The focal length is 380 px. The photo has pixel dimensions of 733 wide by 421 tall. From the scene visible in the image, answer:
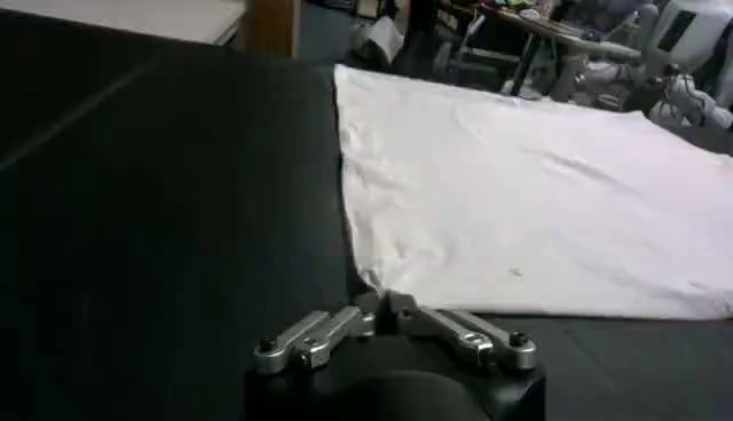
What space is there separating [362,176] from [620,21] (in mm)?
1970

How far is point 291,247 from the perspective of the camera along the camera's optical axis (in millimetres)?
267

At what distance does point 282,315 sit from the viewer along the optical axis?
0.722ft

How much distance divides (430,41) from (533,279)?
1.54 metres

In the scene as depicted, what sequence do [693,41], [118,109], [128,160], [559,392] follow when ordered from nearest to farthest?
1. [559,392]
2. [128,160]
3. [118,109]
4. [693,41]

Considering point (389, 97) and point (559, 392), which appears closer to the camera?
point (559, 392)

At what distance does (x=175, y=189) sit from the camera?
11.54 inches

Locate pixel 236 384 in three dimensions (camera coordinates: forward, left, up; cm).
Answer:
(18.4, 6.2, -8.5)

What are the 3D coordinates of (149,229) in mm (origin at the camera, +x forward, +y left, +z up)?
(254, 145, -13)

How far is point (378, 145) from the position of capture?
0.41m

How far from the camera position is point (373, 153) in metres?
0.40

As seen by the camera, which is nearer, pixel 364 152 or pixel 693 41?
pixel 364 152

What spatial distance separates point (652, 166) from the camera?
1.612 ft

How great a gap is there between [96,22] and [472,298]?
741mm

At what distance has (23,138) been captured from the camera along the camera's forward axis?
0.31 meters

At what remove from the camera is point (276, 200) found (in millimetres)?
306

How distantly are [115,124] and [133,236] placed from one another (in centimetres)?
16.6

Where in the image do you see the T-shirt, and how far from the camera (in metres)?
(515, 195), 0.374 metres
